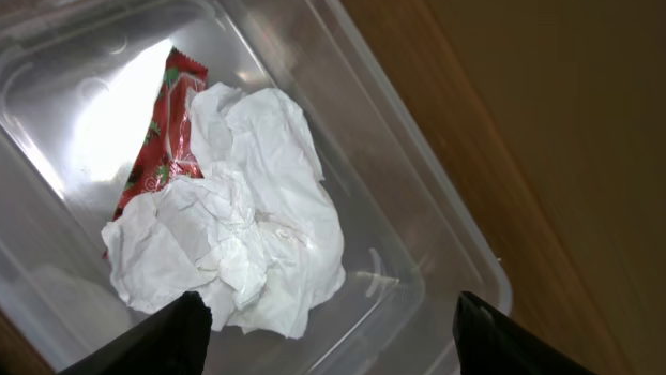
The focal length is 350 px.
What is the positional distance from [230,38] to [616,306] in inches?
19.72

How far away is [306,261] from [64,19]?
0.219m

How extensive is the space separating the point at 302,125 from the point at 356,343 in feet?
0.559

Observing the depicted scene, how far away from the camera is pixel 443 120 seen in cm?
34.0

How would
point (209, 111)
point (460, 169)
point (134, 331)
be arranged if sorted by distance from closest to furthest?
point (134, 331) → point (209, 111) → point (460, 169)

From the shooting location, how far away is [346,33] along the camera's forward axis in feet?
0.629

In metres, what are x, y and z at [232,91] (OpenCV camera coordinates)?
(-0.067, -0.064, 0.231)

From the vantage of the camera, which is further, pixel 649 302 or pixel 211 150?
pixel 649 302

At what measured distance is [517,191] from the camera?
1.197 feet

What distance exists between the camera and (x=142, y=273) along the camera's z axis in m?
0.203

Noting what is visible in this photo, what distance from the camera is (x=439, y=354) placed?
0.197 metres

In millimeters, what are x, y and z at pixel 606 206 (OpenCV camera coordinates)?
(328, 22, 413)

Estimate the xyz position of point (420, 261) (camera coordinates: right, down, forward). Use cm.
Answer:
(6.9, 5.9, 27.5)

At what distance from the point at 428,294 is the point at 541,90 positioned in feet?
0.896

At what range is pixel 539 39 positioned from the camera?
384 mm

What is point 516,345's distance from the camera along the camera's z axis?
6.5 centimetres

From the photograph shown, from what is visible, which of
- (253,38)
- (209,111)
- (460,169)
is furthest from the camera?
(460,169)

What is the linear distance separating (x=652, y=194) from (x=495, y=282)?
38.5 centimetres

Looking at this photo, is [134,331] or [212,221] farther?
[212,221]

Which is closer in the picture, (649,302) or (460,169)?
(460,169)

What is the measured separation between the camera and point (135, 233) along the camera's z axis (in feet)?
0.662

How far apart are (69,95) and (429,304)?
285 millimetres

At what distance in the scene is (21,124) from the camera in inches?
8.10
